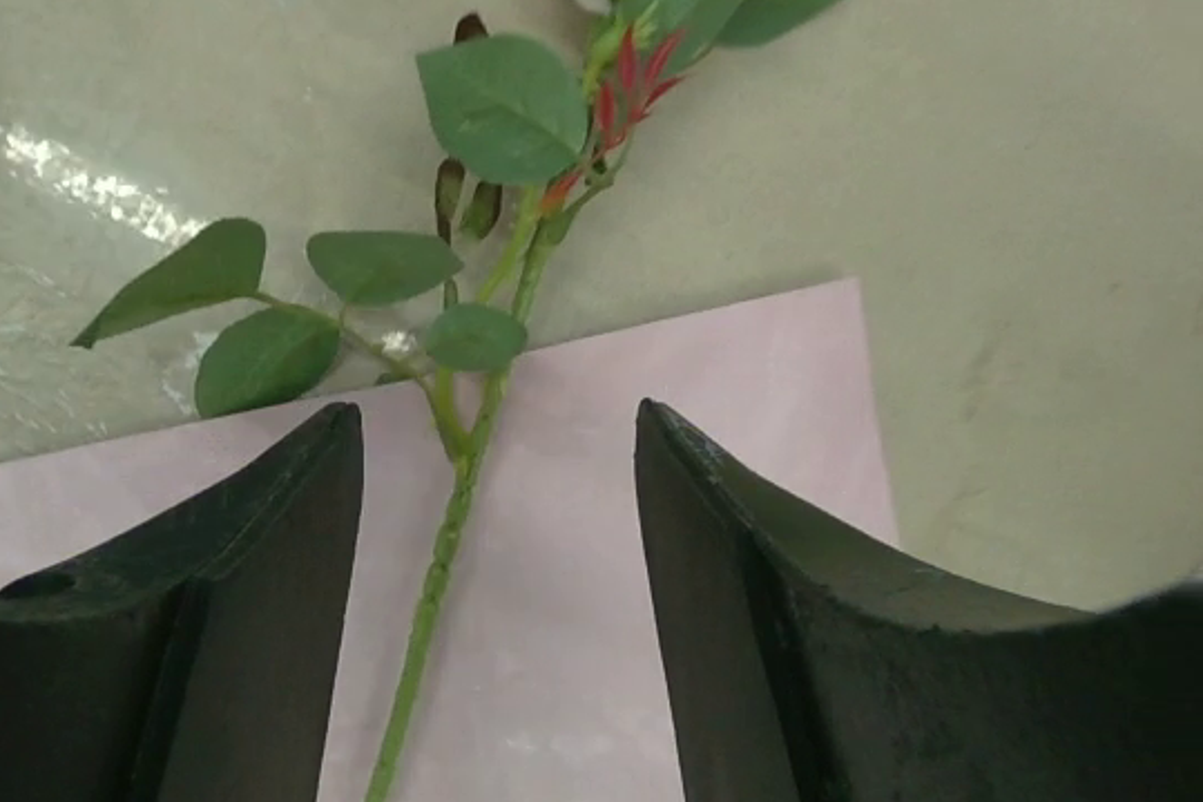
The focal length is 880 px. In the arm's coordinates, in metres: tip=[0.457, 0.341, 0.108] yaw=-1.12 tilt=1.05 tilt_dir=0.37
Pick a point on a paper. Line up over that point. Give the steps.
Paper: pixel (541, 738)
Spot straight below the gripper: (462, 434)
Offset right in the image ~ 0.022 m
Offset up in the image ~ -0.077 m
Image right, in the arm's axes = (cos(yaw), sin(yaw)) = (cos(-1.12), sin(-1.12)) = (0.436, -0.900)
Image up, in the arm's axes = (-sin(yaw), cos(yaw)) = (0.900, 0.436)
Move = offset right * image right + offset up * image up = 0.022 * (0.436, -0.900) + (-0.077) * (0.900, 0.436) = (-0.060, -0.053) m
Goal = tip + move = (0.457, 0.341) + (-0.060, -0.053) = (0.397, 0.288) m
Length of the move = sqrt((-0.060)**2 + (-0.053)**2) = 0.080 m
Lined up before moving (within 0.02 m)? 0.080 >= 0.02, so no
